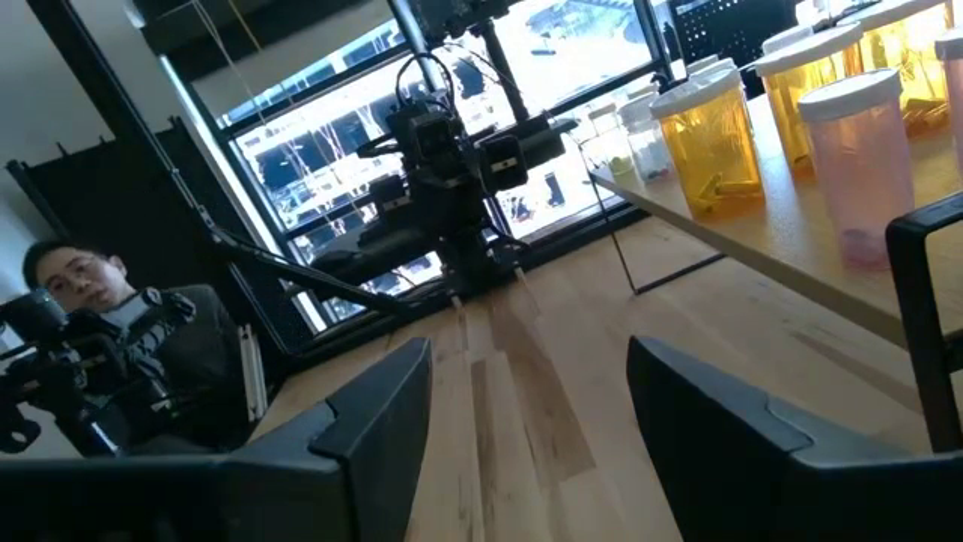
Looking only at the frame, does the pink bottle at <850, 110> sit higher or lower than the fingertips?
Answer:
Higher.
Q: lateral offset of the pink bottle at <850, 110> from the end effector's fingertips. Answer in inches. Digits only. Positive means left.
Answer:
-4.0
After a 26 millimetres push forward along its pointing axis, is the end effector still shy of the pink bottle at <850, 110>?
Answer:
Yes.
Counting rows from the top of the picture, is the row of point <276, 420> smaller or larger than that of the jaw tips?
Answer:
Larger.
